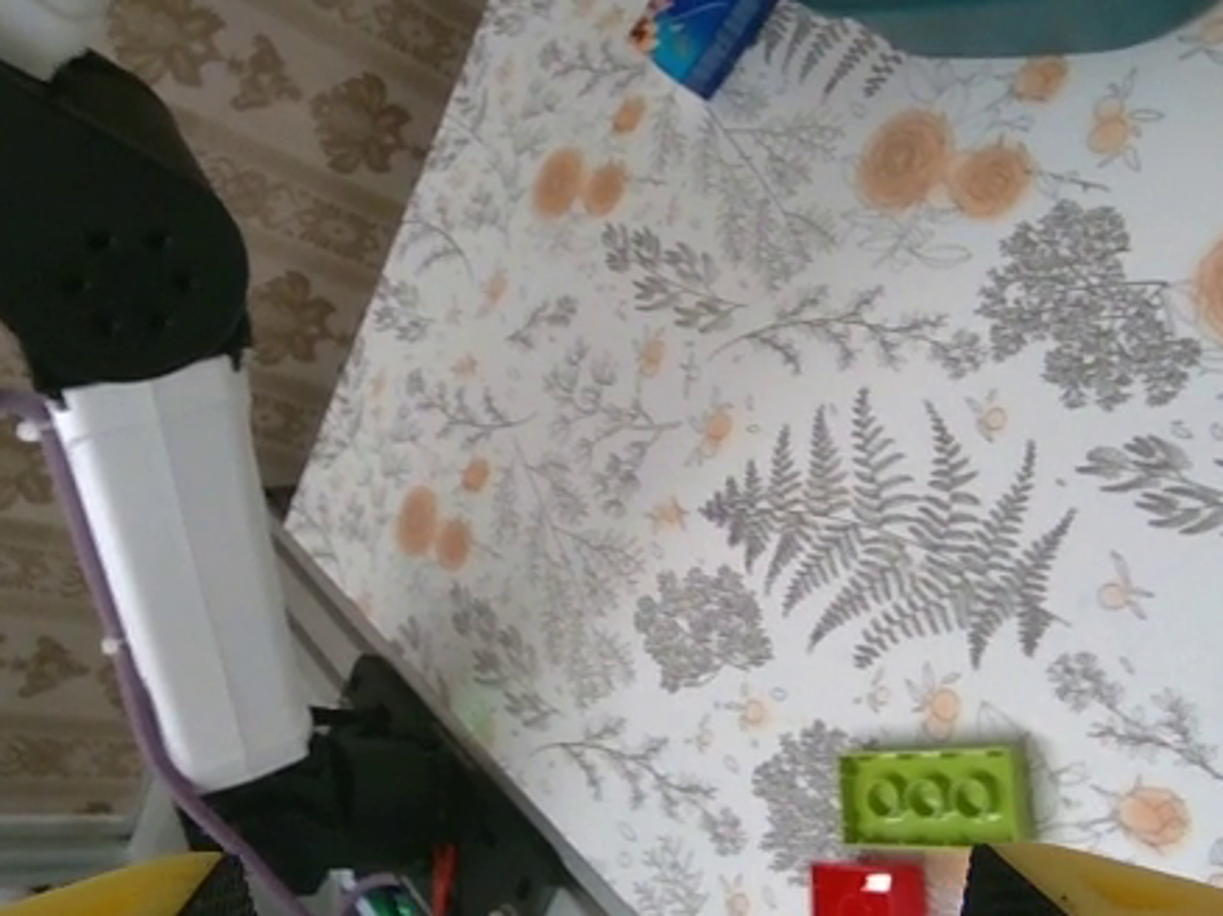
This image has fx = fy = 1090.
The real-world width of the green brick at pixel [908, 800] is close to 3.0 cm.
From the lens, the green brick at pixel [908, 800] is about 35.9 cm away.
